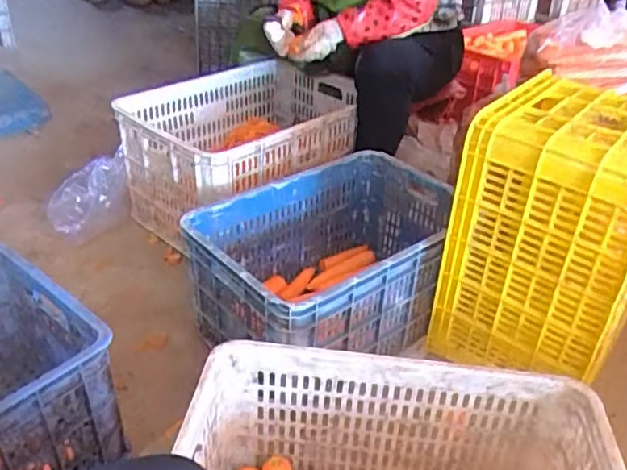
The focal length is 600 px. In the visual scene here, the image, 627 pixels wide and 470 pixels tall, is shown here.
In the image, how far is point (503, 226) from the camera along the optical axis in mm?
1018

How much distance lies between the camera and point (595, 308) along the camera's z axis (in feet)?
3.14

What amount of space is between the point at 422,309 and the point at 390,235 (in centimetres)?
28.9

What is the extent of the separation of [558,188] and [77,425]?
2.657 ft

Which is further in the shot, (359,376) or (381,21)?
(381,21)

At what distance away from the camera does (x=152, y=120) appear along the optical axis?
1.66m

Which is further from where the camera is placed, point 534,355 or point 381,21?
point 381,21

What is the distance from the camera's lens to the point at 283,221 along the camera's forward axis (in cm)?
136.2

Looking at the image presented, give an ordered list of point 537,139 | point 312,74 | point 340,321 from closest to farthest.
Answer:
point 537,139, point 340,321, point 312,74

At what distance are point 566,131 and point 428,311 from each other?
471 mm

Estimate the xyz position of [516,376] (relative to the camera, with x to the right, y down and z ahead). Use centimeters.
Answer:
(27.9, 19.5, 82.0)

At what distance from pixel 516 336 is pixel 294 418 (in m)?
0.44

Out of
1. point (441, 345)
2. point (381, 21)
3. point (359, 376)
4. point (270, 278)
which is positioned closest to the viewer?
point (359, 376)

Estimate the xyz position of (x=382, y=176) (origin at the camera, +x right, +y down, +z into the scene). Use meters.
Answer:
(0.163, -0.140, 1.421)

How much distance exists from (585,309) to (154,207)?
1.06 m

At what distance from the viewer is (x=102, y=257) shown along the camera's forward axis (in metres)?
1.56

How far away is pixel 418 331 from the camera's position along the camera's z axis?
125.1 cm

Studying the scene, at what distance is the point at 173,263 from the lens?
152.6 cm

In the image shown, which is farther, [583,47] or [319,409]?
[583,47]

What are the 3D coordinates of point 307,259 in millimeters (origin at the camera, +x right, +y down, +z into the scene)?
(-14, 59, 1456)

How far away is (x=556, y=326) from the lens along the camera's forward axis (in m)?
1.02

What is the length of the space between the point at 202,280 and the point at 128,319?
1.010ft

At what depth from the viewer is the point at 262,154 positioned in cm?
140.7
